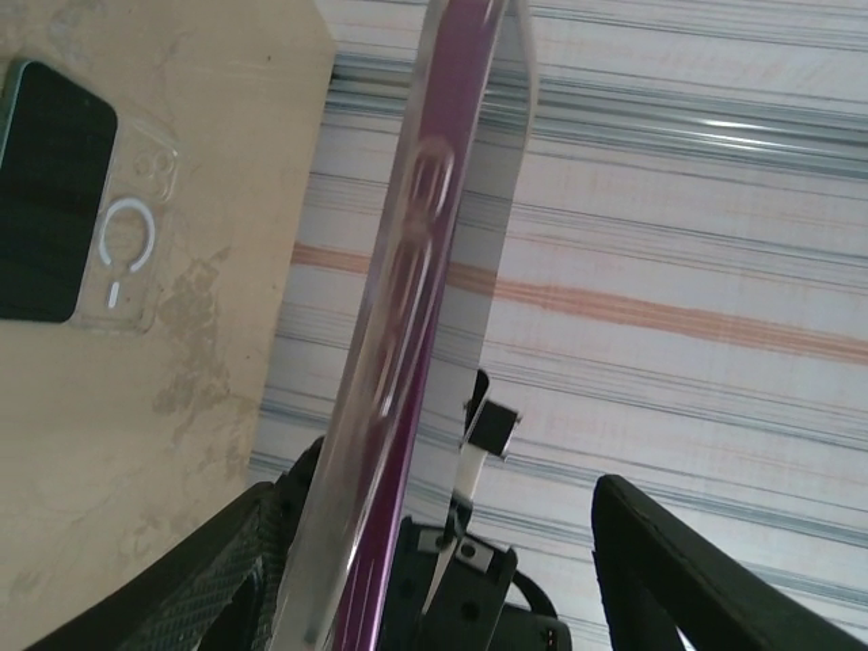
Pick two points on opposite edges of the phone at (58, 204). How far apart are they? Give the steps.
Physical size ≈ 15.1 cm
Edges: (58, 72), (58, 322)
Size in the image = 322 - 72 = 250 px
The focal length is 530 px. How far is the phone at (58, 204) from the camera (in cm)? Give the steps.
Depth = focal length × physical size / size in the image = 530 × 15.1 / 250 = 32.0 cm
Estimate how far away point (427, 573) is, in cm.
19.1
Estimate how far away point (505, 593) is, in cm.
20.2
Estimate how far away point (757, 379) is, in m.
0.673
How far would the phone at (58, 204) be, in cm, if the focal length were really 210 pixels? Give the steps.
Depth = focal length × physical size / size in the image = 210 × 15.1 / 250 = 12.7 cm
